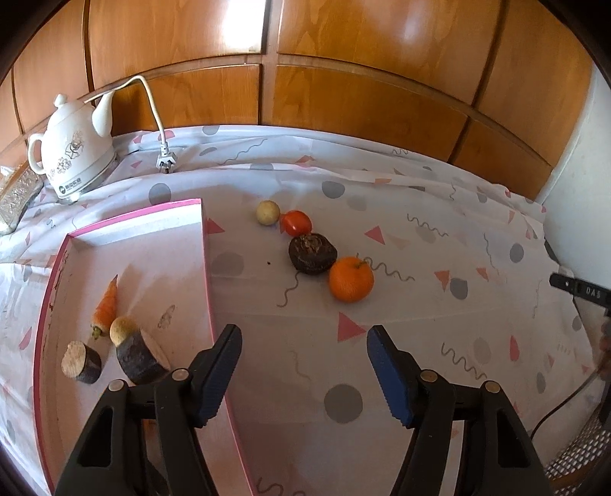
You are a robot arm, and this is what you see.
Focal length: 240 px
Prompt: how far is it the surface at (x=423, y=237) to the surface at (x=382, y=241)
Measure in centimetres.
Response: 6.7 centimetres

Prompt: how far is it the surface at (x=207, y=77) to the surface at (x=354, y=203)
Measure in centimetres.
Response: 32.4 centimetres

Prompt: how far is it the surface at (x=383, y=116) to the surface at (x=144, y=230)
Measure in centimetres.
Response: 40.4 centimetres

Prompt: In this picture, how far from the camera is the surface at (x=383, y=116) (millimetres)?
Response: 335 millimetres

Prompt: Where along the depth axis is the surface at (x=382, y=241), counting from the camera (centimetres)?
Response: 25.6 centimetres

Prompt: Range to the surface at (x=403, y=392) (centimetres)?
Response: 6.8 centimetres

